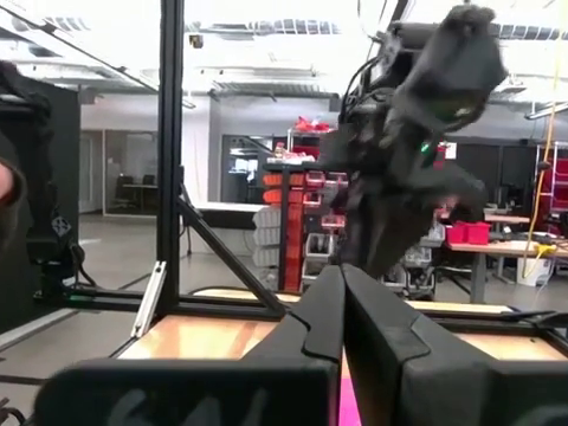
How far does the camera sit from pixel (154, 337)? 66.3 cm
which one closer to camera, pixel (264, 247) or pixel (56, 255)? Pixel (56, 255)
quick q: pixel (135, 149) under 1000 cm from the cam? Answer yes or no. Yes
From this vantage point, how far off is pixel (401, 234)? 33.7 cm
Could you estimate how far pixel (32, 243) is from the camera? 75.2 cm
Measure pixel (401, 234) to pixel (154, 337), straight line. 50.1 cm
